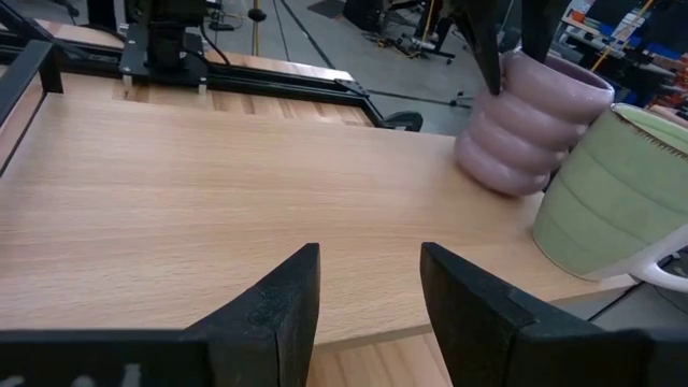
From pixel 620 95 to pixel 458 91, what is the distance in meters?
1.705

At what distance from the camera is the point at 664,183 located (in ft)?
0.629

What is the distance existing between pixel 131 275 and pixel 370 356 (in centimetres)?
23.1

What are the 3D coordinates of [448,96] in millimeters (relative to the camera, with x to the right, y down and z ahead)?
(1146, -1078, 3733)

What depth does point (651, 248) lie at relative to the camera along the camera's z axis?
209 mm

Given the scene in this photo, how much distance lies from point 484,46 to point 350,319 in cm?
21.8

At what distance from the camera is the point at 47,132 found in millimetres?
203

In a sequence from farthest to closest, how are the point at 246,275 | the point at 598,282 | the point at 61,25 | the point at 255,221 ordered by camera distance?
the point at 61,25 > the point at 598,282 > the point at 255,221 > the point at 246,275

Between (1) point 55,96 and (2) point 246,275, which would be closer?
(2) point 246,275

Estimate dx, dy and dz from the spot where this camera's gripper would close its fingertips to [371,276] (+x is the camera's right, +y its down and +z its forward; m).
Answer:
(0.006, 0.027, 0.090)

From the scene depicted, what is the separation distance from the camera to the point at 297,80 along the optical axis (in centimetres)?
71.9

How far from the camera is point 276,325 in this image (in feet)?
0.193

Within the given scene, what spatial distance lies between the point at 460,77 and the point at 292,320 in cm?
478.0

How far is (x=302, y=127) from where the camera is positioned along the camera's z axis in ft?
0.986

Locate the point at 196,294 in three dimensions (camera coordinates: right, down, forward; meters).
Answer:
(-0.067, 0.045, 0.158)

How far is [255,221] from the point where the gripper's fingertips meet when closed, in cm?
11.2

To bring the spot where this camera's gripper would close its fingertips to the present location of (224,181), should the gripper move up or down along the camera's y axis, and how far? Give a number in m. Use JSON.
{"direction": "up", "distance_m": 0.028}

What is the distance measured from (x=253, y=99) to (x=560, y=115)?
1.651 feet

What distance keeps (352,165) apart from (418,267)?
102mm

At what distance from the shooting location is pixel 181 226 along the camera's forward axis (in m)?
0.184

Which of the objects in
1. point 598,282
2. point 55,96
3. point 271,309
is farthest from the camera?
point 598,282

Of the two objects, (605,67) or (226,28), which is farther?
(226,28)

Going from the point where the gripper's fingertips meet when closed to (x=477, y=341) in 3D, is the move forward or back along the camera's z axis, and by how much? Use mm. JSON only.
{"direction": "back", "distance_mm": 38}

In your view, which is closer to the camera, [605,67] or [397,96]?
[605,67]

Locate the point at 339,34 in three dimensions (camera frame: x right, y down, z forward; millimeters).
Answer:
(-36, -1940, 4167)

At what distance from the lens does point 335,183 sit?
255mm

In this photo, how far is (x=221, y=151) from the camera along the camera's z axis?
24.2 cm
